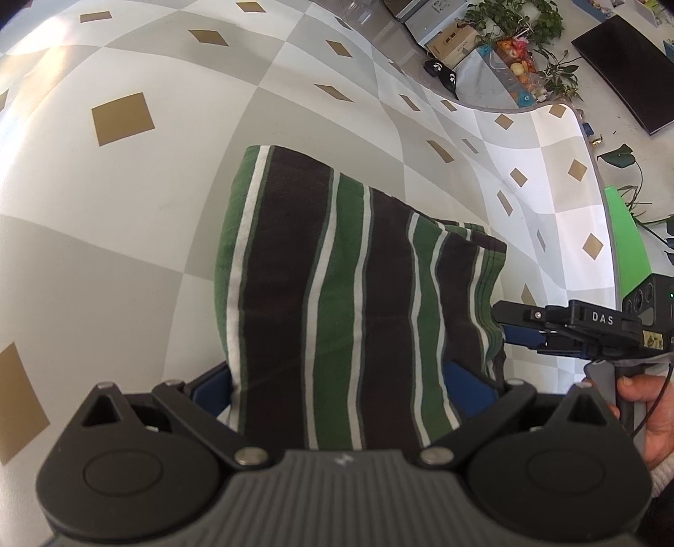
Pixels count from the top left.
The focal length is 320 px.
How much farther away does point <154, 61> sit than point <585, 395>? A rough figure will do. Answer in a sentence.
The depth of point <154, 61> exceeds that of point <585, 395> by 11 cm.
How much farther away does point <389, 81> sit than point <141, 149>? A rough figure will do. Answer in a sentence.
The depth of point <389, 81> exceeds that of point <141, 149> by 35 cm.
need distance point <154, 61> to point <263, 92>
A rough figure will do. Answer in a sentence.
In the real scene, point <154, 61> and point <263, 92> are separated by 11 cm, point to point.
